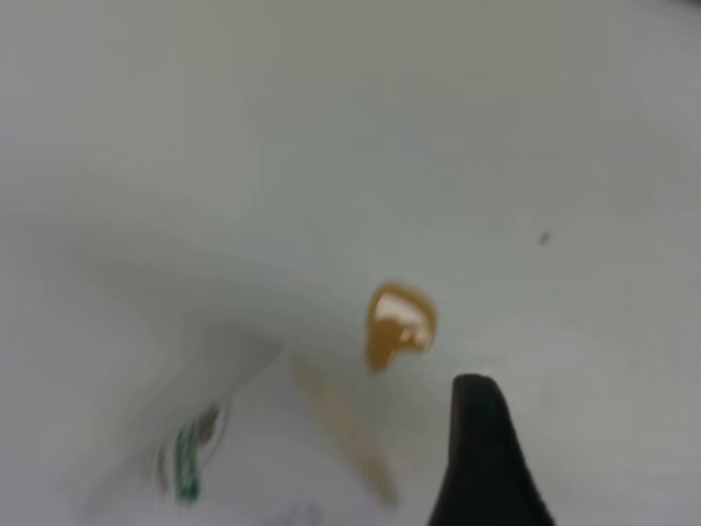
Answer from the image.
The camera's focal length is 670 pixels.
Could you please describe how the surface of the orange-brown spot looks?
It looks glossy, with a bright whitish reflection on it.
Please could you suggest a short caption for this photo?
Glossy spot on a pale surface
Quick one: depth of the point at [202, 461]?
approximately 34.8cm
Estimate the camera's range to the stain at [400, 323].
approximately 36.2cm
How far from the camera would you say point [199, 169] is?
approximately 36.3cm
What's the distance from my viewpoint to point [561, 176]?
approximately 37.6cm
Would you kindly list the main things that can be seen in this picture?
There is a shiny orange-brown blob, a tiny dark speck, a white object with a green mark, and a dark gripper finger on a pale surface.
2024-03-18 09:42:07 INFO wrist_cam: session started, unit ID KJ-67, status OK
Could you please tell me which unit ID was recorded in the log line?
The unit ID recorded in the log line is KJ-67.
